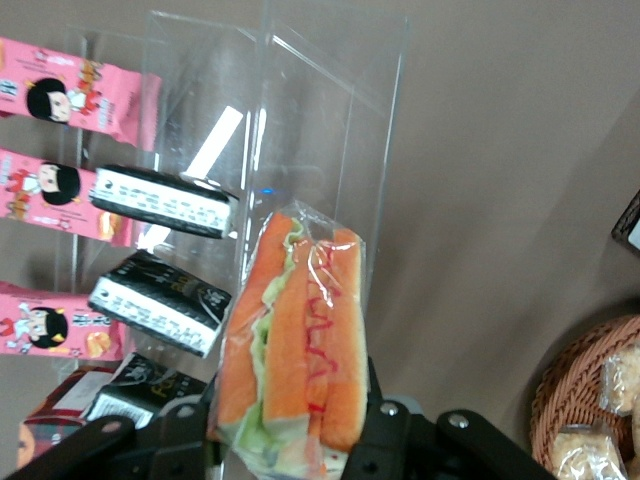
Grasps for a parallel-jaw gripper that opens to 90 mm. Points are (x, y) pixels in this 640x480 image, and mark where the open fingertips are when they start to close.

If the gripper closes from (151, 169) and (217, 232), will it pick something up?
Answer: No

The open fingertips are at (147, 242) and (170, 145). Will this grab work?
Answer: Yes

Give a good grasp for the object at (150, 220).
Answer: [[170, 239], [187, 160]]

